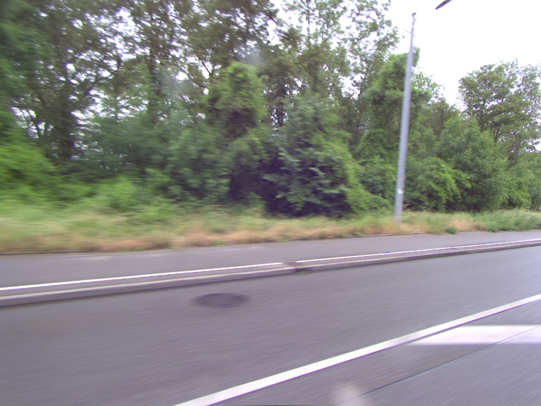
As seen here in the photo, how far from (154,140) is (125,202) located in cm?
331

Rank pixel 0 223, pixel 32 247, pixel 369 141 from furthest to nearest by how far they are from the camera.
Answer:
1. pixel 369 141
2. pixel 0 223
3. pixel 32 247

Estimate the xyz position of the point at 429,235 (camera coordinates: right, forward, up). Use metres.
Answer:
(6.28, 12.99, -1.25)

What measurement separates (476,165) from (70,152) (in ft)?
85.1

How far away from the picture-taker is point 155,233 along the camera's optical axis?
28.3 feet

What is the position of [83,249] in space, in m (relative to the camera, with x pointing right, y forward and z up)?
(-4.27, 7.69, -1.02)

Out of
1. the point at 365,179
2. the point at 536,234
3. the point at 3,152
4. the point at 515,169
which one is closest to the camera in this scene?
the point at 3,152

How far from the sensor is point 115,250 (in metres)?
7.74

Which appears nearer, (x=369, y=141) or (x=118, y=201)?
(x=118, y=201)

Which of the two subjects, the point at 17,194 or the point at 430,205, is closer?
the point at 17,194

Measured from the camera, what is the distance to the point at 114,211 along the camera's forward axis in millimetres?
10705

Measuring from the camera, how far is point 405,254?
30.2 ft

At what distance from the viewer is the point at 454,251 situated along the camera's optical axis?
10408 mm

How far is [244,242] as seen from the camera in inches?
380

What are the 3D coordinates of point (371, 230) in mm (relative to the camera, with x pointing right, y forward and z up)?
(3931, 12861, -1047)

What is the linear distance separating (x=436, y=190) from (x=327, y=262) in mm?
16190

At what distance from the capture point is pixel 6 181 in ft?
38.2

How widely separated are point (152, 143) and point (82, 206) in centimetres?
417

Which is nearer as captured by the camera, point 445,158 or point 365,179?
point 365,179

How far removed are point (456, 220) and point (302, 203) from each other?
8.08 metres

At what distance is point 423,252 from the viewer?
9.66 metres

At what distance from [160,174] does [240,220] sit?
12.0ft

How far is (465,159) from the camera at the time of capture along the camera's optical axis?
75.3ft
